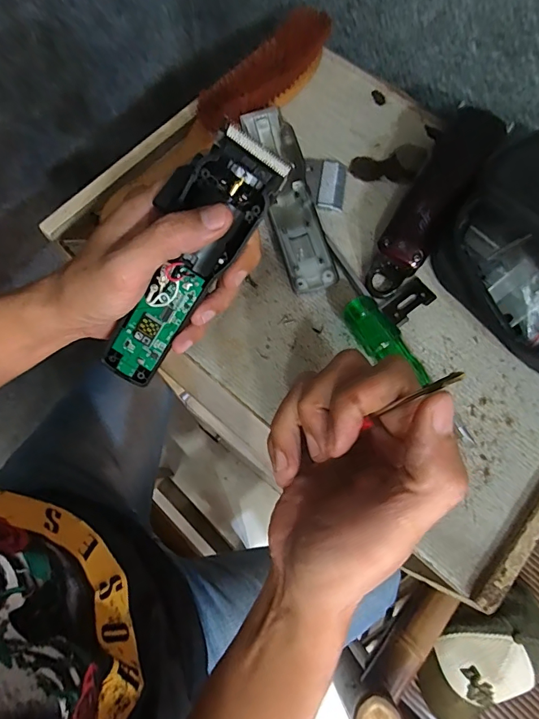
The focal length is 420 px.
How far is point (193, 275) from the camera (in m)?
0.24
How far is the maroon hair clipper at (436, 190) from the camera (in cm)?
29.9
